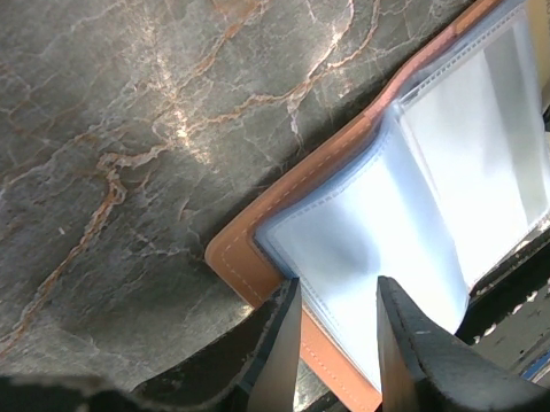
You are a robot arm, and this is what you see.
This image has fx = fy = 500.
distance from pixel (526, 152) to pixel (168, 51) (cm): 13.4
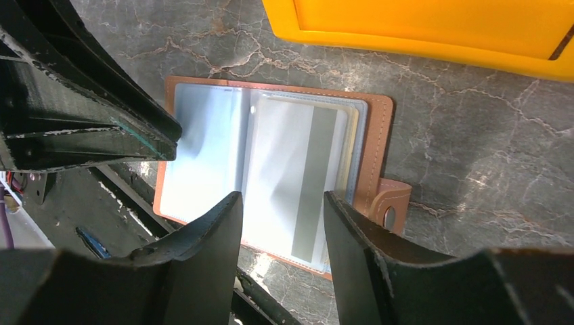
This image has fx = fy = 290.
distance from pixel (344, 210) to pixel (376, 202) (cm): 2.5
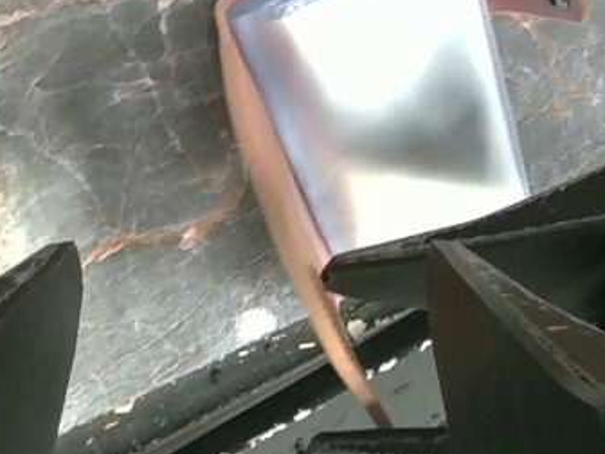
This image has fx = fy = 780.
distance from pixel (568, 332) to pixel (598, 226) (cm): 7.5
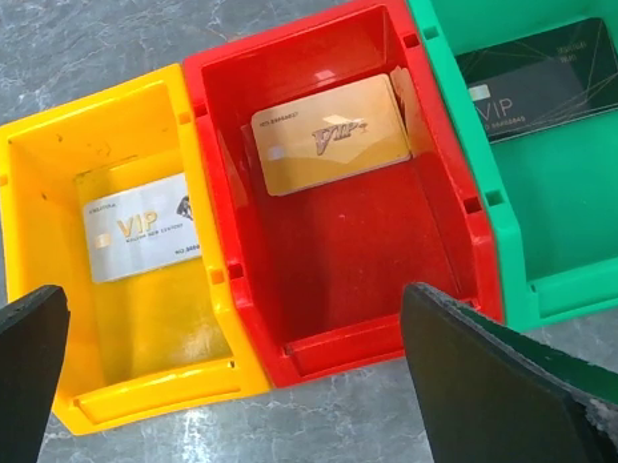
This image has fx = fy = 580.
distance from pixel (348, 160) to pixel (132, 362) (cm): 18.1
